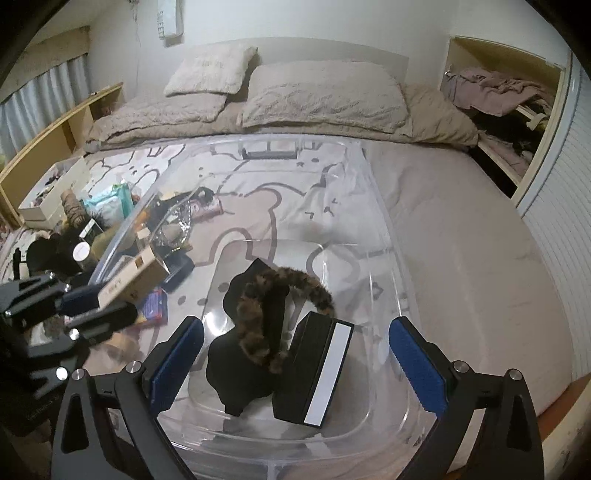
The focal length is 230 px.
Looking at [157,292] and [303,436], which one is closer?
[303,436]

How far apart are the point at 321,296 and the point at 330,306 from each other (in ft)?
0.07

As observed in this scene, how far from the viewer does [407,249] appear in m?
0.43

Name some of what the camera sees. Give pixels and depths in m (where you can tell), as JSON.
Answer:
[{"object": "furry band", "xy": [249, 311]}, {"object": "black cloth", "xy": [236, 369], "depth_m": 0.262}, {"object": "bed", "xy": [461, 240], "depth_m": 0.443}, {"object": "clear plastic container", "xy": [383, 229]}, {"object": "black box", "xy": [313, 373], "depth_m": 0.192}]

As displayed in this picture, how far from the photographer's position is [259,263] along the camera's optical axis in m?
0.38

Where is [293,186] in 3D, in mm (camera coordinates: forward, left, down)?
(556, 12, -169)

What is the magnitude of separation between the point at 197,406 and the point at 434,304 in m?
0.42

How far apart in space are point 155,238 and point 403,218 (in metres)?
0.55

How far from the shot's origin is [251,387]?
25.0cm

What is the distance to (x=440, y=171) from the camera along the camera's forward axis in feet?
2.08

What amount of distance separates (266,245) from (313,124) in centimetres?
58.3

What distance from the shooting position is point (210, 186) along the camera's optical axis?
564 mm

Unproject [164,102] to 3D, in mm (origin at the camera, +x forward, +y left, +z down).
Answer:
(743, 615, -700)

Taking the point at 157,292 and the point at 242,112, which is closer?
the point at 157,292

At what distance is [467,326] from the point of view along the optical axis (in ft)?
1.04

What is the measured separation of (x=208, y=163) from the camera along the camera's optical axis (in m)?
0.64

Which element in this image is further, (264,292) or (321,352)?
(264,292)

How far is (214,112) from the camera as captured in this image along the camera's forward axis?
762 millimetres
